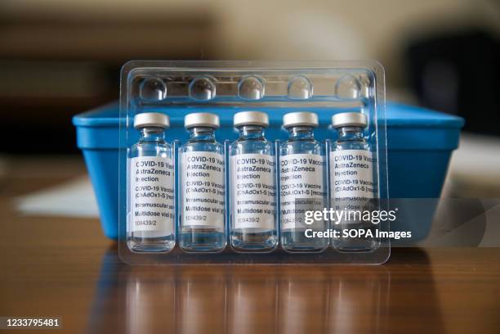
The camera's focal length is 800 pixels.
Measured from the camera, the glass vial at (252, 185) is 30.4 centimeters away.
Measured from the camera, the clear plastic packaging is 30.5 centimeters away.
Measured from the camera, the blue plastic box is 33.2 centimeters away.
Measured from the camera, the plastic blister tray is 33.8 centimeters away.
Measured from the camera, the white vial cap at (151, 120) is 31.5 centimeters away.
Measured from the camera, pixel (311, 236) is 30.8 centimeters away.
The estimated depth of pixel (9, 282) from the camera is 29.2 centimeters.
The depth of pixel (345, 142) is 32.4 centimeters.
